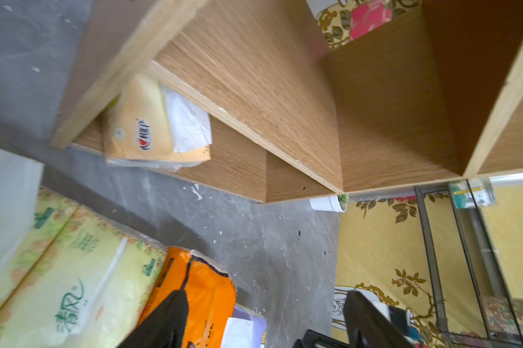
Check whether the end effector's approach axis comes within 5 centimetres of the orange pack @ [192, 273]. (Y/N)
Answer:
N
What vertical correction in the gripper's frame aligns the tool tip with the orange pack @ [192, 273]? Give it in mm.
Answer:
Shift 86 millimetres down.
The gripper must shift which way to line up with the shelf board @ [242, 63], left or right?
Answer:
Left, I think.
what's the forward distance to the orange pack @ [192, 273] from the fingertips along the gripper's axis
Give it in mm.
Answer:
Close to 92 millimetres.
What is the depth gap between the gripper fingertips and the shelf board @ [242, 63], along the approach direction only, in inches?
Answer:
Roughly 4.9 inches.
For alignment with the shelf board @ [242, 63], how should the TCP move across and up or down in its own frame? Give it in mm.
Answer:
Shift 15 millimetres left and 92 millimetres up.
